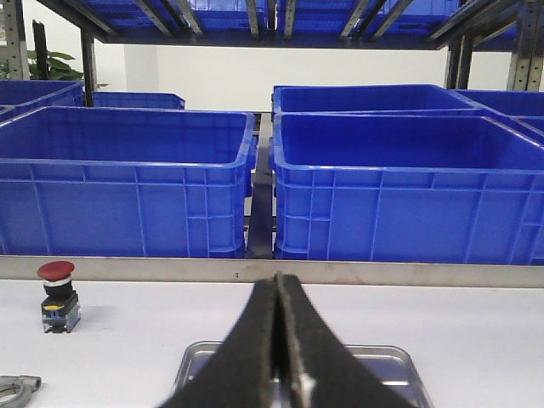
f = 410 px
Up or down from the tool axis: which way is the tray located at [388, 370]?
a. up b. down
b
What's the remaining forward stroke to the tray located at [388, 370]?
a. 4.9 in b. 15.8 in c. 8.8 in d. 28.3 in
c
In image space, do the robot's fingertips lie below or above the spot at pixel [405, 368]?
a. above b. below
a
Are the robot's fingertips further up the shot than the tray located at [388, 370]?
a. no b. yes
b
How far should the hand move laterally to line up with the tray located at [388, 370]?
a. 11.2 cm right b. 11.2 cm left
a
